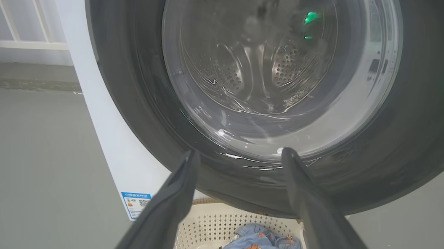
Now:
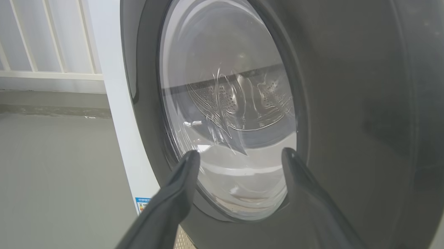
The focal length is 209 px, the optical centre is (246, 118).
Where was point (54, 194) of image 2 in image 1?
[34, 180]
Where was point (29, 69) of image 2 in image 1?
[10, 37]
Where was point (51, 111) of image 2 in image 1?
[37, 85]
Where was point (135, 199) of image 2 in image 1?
[122, 194]
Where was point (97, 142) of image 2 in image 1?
[85, 121]
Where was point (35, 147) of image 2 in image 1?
[18, 125]
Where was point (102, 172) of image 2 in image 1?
[89, 156]
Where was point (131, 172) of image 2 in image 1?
[113, 164]
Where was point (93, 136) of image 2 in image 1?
[82, 114]
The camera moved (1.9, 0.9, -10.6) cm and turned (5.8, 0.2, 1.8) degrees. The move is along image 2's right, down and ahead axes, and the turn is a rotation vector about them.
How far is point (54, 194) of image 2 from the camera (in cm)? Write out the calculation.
In image 1: (34, 180)
Lens distortion: too large to triangulate
Depth: about 67.7 cm
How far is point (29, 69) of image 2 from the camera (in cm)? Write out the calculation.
In image 1: (10, 37)
Lens distortion: too large to triangulate
Depth: about 107.0 cm
